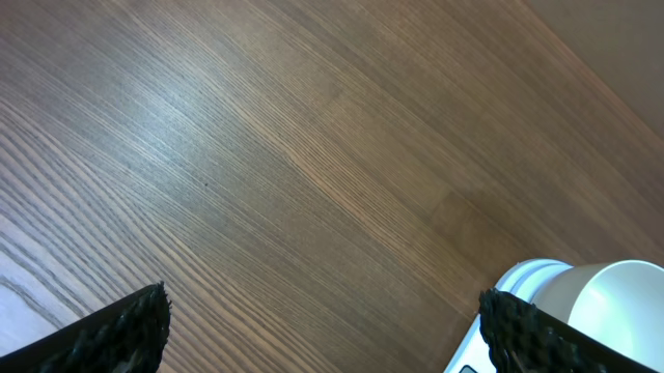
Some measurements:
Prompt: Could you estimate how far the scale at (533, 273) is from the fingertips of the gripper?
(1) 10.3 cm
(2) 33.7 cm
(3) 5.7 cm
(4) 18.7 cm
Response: (2)

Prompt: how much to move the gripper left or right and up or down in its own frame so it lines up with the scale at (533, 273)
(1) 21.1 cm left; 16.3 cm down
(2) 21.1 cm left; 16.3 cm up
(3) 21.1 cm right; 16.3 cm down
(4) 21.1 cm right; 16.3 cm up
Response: (3)

